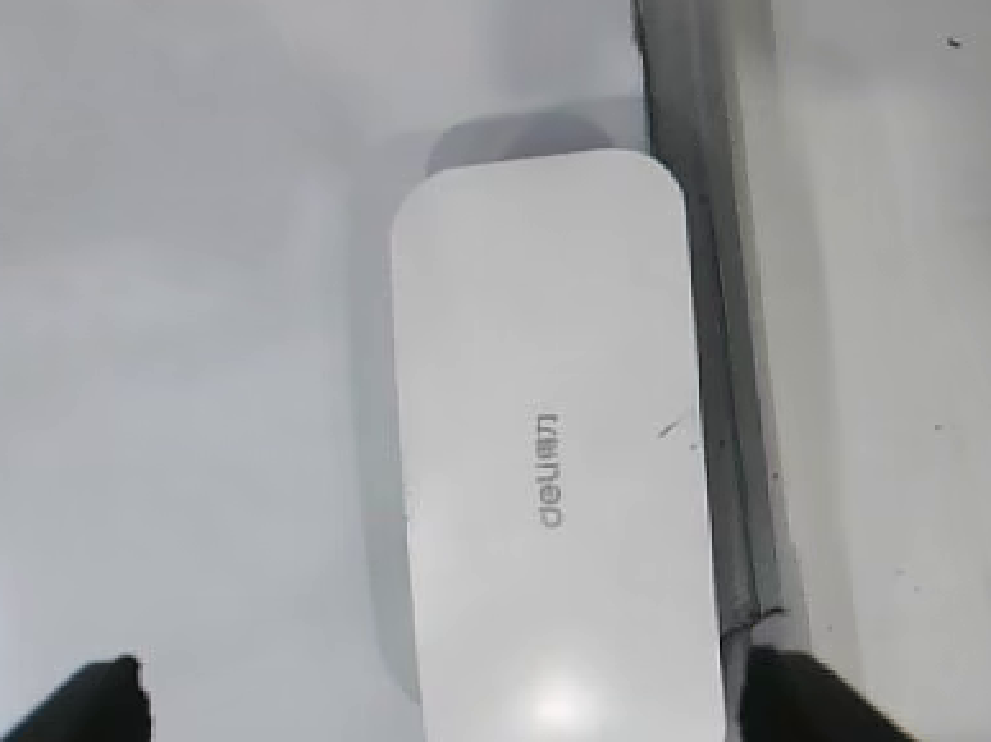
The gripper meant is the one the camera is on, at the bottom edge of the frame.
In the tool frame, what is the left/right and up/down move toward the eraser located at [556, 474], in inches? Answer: right by 1.1 in / down by 1.4 in
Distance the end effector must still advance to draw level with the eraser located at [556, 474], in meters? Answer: about 0.138 m
